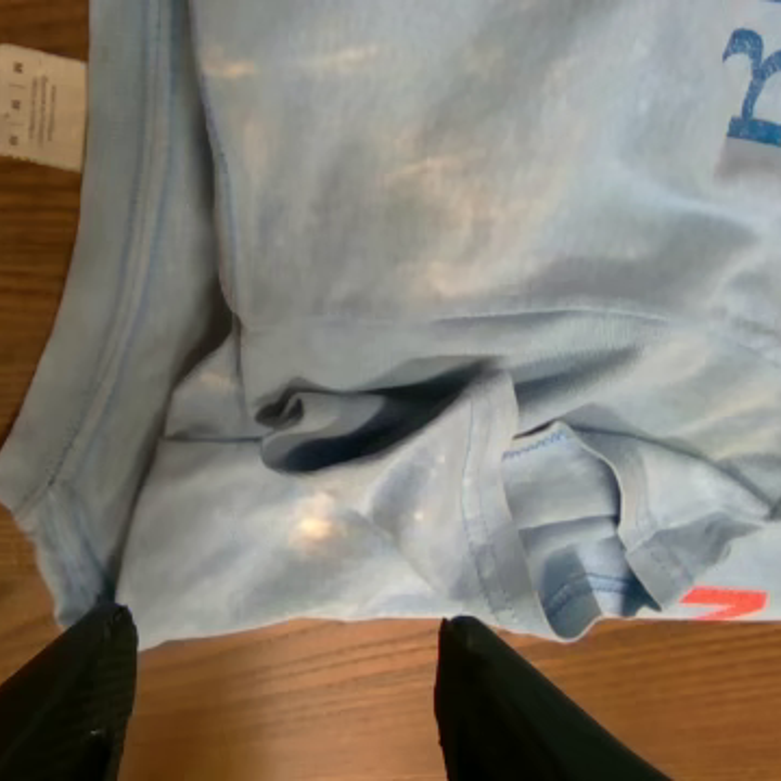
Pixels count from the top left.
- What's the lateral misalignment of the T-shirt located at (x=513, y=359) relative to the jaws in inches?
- Right: 2.6 inches.
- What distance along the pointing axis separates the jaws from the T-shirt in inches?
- About 4.7 inches.
